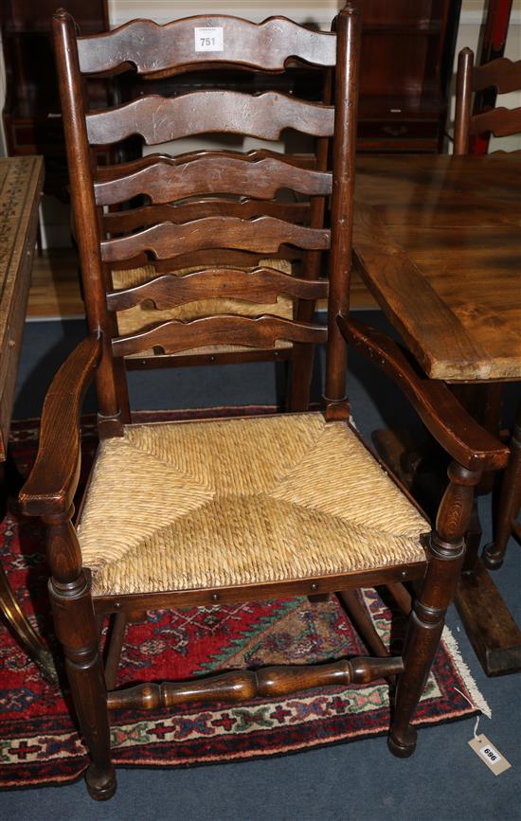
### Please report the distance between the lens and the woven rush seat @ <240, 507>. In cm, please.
176.7 centimeters.

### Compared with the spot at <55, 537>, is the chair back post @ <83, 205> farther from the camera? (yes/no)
Yes.

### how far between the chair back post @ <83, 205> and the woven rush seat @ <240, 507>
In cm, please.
53.5 centimeters.

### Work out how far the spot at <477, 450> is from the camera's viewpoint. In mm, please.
1549 millimeters.

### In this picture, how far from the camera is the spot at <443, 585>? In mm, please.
1698 millimeters.

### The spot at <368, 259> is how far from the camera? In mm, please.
1894 millimeters.

